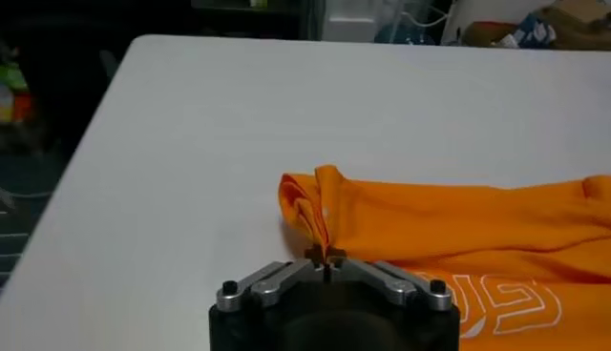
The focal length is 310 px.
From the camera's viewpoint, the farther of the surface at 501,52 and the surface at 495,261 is the surface at 501,52.
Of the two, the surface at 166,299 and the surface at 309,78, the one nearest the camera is the surface at 166,299.
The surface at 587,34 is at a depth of 72.5 in.
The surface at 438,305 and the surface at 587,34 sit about 98.0 in from each other.
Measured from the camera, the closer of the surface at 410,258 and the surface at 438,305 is the surface at 438,305.
